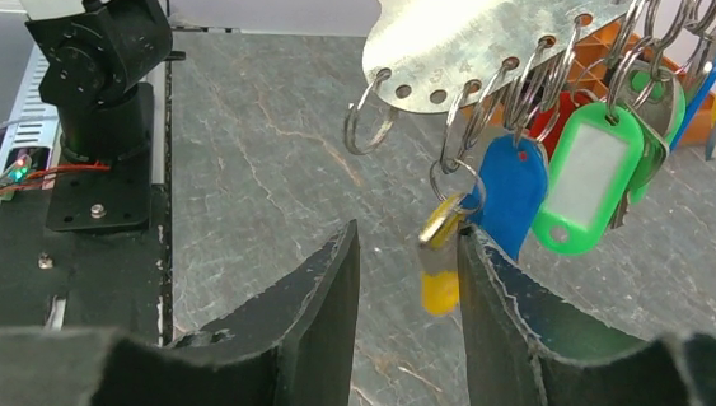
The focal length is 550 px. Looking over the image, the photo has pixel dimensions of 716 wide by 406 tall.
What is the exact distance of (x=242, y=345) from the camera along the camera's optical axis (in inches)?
2.91

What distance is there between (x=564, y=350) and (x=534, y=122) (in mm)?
84

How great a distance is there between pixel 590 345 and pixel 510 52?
0.075 meters

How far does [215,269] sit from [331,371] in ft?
1.139

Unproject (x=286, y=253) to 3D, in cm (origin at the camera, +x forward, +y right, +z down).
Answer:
(45.3, -5.5, 4.0)

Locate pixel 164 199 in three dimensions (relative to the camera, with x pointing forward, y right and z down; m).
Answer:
(0.479, -0.160, -0.004)

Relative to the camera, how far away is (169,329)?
39.3 cm

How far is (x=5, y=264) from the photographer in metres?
0.407

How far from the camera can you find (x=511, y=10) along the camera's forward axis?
128 mm

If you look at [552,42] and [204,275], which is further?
[204,275]

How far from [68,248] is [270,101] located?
25.4 centimetres

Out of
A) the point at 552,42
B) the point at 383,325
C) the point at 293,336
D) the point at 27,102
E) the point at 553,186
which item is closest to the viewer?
the point at 293,336

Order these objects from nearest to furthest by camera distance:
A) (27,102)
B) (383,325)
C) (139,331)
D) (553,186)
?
(553,186) < (139,331) < (383,325) < (27,102)

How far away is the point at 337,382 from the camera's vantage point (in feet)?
0.360

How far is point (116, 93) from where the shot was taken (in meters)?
0.419

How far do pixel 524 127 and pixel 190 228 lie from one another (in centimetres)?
37.2

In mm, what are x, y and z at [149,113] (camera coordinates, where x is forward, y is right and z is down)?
(526, -191, -83)

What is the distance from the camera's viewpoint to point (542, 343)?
0.237ft

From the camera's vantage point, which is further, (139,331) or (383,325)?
(383,325)

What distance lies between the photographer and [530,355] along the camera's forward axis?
0.217 feet

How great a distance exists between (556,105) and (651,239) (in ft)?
1.523

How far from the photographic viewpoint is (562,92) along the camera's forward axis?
13.4cm

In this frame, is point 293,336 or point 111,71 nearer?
point 293,336
